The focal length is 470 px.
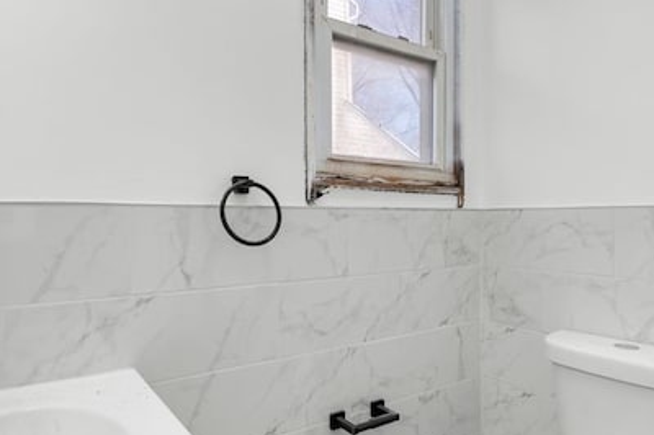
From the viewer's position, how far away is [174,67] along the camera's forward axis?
1.14m

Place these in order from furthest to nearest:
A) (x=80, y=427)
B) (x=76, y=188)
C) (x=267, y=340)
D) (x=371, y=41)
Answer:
(x=371, y=41), (x=267, y=340), (x=76, y=188), (x=80, y=427)

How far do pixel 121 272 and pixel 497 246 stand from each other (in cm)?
126

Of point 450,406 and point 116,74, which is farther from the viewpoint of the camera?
point 450,406

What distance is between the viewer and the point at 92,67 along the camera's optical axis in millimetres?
1037

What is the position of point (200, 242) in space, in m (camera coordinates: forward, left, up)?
(1.16, 0.31, -0.06)

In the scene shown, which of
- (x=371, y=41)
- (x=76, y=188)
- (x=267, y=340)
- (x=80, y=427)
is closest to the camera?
(x=80, y=427)

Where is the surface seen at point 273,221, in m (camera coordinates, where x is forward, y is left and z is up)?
(1.27, 0.14, -0.01)

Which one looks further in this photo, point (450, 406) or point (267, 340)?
point (450, 406)

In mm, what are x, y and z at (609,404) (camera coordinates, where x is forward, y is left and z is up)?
(1241, -739, -491)

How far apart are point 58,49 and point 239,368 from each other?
0.85 meters

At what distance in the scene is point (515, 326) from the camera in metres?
1.65

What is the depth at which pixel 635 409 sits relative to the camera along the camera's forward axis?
1.19 metres

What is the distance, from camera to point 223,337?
1188 millimetres

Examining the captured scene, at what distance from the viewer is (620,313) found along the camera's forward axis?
139cm

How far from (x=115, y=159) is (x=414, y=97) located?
41.9 inches

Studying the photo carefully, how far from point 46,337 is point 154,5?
77 centimetres

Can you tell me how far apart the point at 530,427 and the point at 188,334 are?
121 cm

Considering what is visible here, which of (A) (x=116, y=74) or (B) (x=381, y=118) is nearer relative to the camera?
(A) (x=116, y=74)

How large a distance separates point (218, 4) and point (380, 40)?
1.88ft

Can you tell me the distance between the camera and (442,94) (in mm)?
1715

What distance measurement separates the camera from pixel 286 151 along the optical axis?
1303 millimetres

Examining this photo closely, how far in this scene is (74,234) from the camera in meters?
1.01
